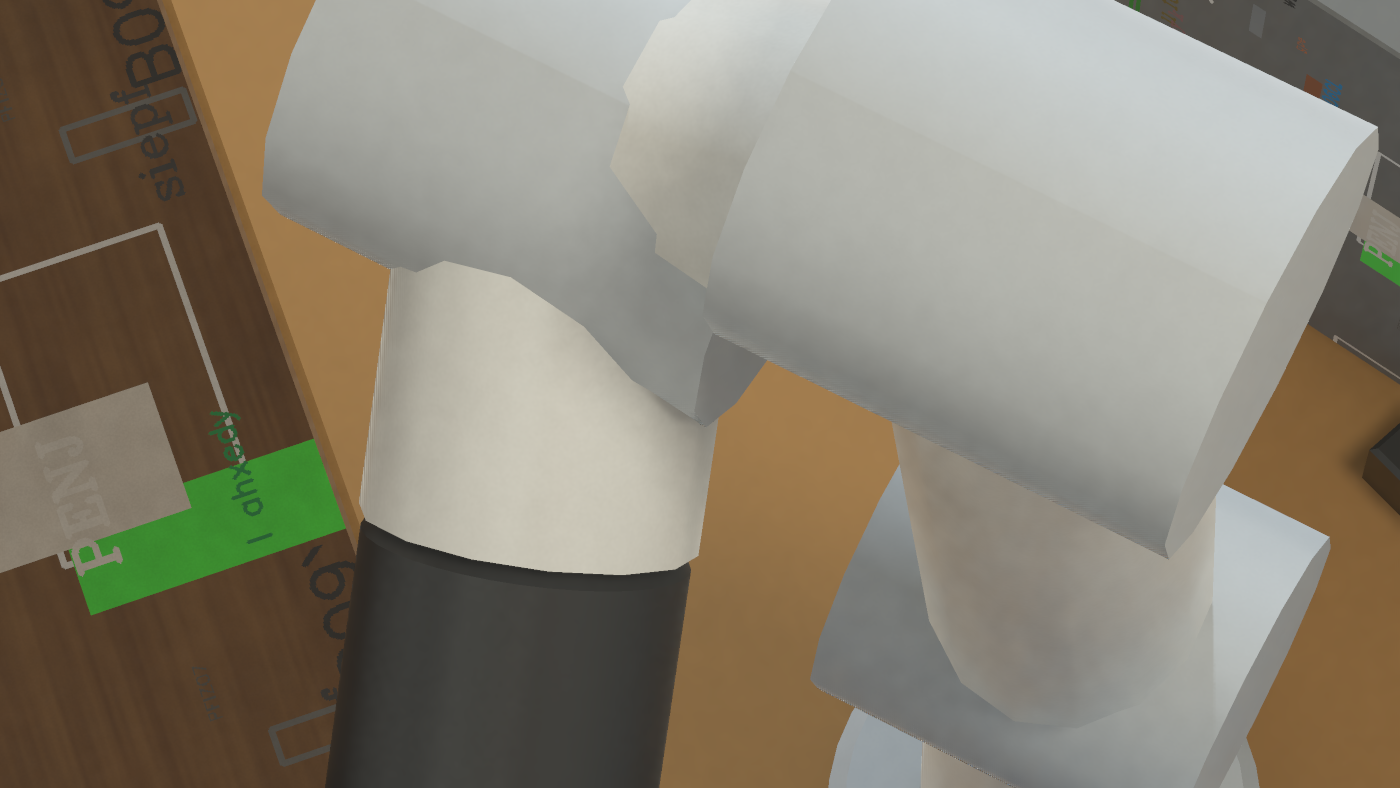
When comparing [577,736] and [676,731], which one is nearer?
[577,736]

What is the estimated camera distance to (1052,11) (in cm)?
92.9

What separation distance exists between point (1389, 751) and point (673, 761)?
0.539 ft

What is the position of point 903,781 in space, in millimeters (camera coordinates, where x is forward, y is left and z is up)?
(1362, -45, -87)

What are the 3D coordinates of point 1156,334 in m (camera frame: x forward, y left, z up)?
(0.908, -0.068, 0.009)

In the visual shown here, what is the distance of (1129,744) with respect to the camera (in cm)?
119.6

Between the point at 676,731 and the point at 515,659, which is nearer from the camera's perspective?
the point at 515,659

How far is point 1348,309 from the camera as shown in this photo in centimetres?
141.1

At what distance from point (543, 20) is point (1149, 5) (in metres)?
0.394

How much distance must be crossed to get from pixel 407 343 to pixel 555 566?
0.044m

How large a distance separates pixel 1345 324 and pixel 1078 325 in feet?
1.697

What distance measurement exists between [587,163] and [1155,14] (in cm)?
39.9

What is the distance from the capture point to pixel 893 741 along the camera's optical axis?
1.365m

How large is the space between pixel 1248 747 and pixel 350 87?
0.454 meters

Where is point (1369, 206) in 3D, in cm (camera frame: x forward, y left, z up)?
(135.2, -14.8, 4.2)

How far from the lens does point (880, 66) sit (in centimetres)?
91.9

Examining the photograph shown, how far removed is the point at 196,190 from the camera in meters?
2.225

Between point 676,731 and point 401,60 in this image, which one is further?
point 676,731

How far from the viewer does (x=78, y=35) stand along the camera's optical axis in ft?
7.372

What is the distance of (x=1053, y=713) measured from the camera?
3.898 ft

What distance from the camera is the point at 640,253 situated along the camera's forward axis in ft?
3.157
